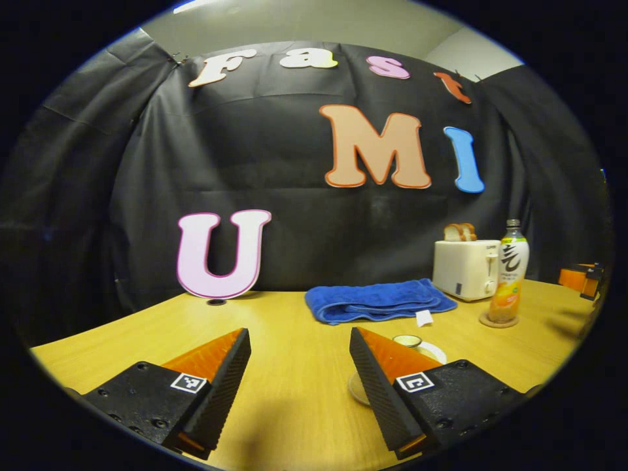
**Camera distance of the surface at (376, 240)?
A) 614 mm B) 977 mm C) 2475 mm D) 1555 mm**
A

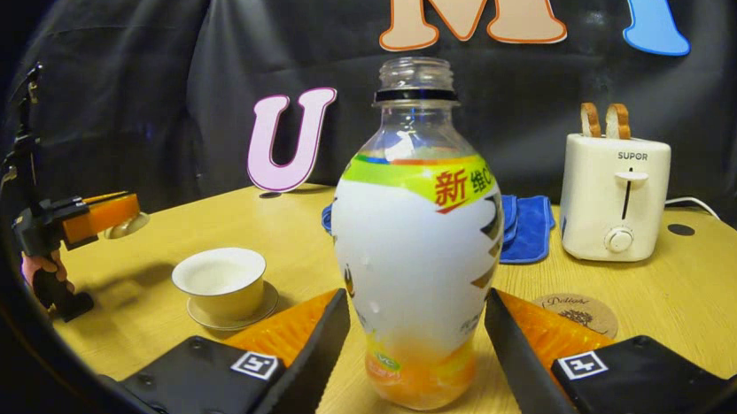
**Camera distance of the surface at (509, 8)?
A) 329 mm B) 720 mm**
A

